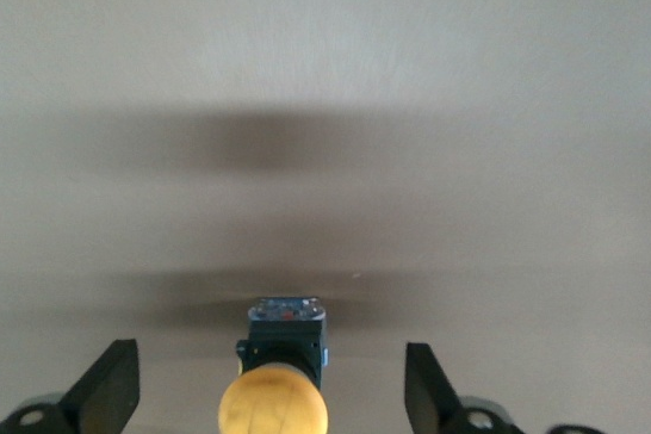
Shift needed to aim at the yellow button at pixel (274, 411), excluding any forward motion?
left 0.000 m and down 0.014 m

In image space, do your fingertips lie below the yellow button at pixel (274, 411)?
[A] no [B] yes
A

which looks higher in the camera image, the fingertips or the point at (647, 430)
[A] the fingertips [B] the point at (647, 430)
A

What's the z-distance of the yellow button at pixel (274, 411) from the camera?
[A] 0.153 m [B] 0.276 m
A

